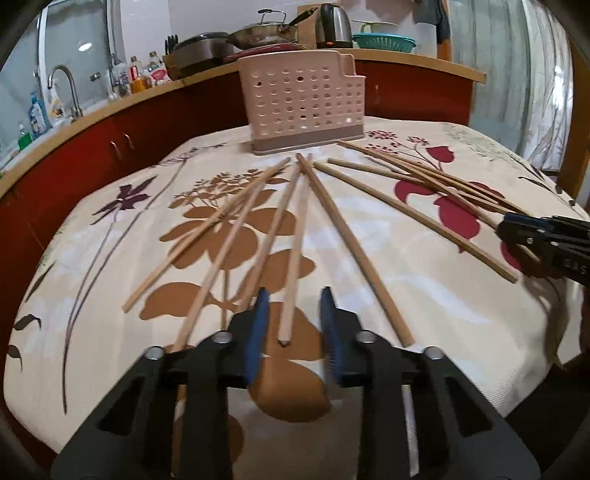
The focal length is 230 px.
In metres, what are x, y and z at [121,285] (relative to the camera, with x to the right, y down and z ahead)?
(-0.149, 0.040, 0.150)

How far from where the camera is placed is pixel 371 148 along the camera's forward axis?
0.302m

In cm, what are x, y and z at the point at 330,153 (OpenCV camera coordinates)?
(4.7, -11.4, 29.1)

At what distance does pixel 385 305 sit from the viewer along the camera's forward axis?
121 mm

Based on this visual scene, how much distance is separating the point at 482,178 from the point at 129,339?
0.417 meters

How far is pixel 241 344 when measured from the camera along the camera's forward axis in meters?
0.075

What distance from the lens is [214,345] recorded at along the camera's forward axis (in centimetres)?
7.1

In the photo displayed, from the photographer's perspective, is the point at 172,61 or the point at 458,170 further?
the point at 172,61

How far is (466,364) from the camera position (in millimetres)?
83

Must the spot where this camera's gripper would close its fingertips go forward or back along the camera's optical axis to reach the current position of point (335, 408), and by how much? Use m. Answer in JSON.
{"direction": "back", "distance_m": 0.047}

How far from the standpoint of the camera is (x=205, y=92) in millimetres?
729

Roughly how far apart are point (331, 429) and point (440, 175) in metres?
0.273

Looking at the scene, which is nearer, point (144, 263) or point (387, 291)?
point (387, 291)

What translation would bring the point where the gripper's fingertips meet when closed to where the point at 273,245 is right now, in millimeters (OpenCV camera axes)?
(-17, -29, 39)

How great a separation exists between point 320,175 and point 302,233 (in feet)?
0.327

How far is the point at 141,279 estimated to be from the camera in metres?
0.153

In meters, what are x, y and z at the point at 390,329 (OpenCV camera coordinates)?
(0.052, 0.050, 0.111)

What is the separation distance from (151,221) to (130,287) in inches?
3.63

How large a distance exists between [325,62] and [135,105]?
27.39 inches

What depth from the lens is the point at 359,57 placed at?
19.87 inches

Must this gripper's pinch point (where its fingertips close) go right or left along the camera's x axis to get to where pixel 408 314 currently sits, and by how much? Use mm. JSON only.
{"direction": "right", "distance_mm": 65}

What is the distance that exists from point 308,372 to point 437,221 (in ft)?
0.532

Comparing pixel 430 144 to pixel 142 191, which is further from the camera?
pixel 430 144

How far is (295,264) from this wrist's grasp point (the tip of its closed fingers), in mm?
28

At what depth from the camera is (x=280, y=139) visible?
0.302 m

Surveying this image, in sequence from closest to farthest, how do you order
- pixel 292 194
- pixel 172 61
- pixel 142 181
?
pixel 292 194 < pixel 142 181 < pixel 172 61

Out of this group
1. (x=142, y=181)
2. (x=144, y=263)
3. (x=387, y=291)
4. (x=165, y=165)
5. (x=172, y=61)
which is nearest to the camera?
(x=387, y=291)
